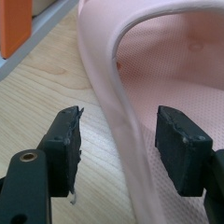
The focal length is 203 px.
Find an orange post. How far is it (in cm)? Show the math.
Location: (16, 25)
Edges: (0, 29), (31, 29)
Size in pixels = 31 - 0 = 31 px
Real size ≈ 3.0 cm
Distance = focal length × real size / size in pixels = 203 × 3.0 / 31 = 19.6 cm
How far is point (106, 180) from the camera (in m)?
0.140
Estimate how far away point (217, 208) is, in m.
0.067
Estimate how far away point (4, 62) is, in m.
0.193
